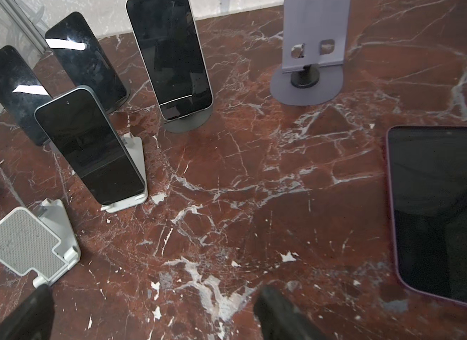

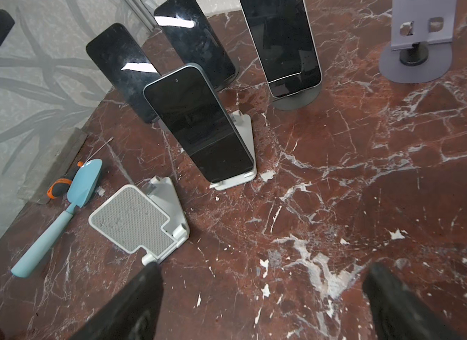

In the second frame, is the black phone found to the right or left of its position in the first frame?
Right
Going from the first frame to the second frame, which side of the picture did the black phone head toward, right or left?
Right
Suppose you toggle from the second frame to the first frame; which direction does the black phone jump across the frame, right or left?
Left
